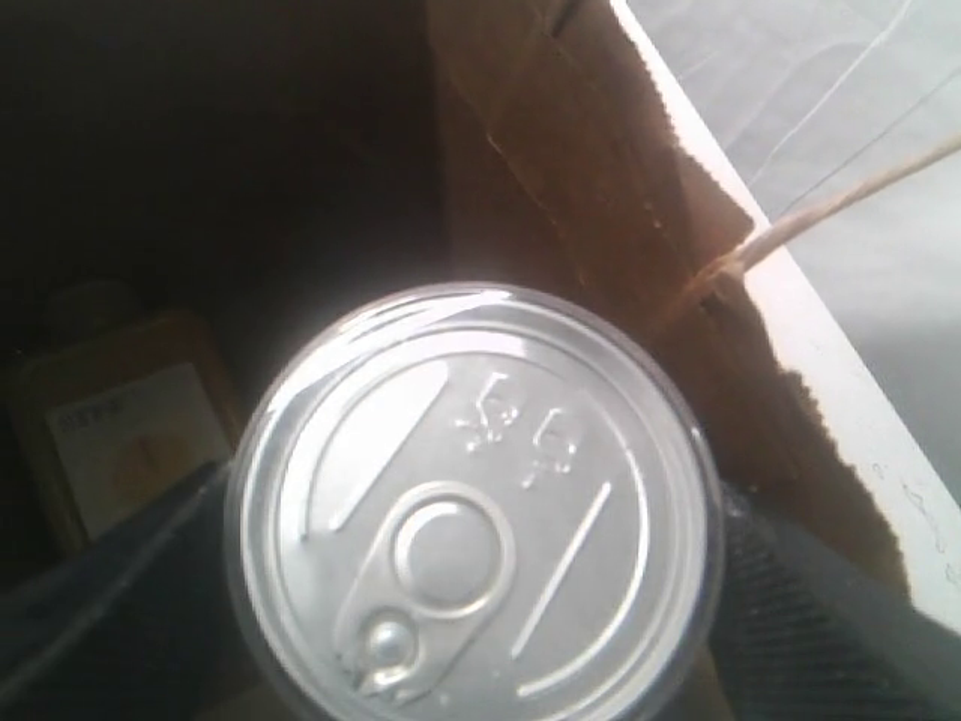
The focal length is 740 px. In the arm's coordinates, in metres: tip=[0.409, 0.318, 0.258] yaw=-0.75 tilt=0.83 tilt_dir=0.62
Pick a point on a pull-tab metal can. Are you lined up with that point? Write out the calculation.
Pull-tab metal can: at (473, 512)
Going straight down, the gripper lands at: (475, 525)
Error right in the image ~ -0.008 m
Error up in the image ~ -0.005 m
Image right, in the arm's axes = (cos(yaw), sin(yaw)) = (cos(-0.75), sin(-0.75)) = (0.732, -0.682)
Image up, in the arm's axes = (-sin(yaw), cos(yaw)) = (0.682, 0.732)
Move = error right * image right + error up * image up = -0.008 * (0.732, -0.682) + (-0.005) * (0.682, 0.732) = (-0.009, 0.002) m
Goal = tip + move = (0.409, 0.318) + (-0.009, 0.002) = (0.400, 0.320) m
Length of the move = sqrt((-0.009)**2 + 0.002**2) = 0.009 m
Lined up (within 0.02 m)? 0.009 < 0.02, so yes
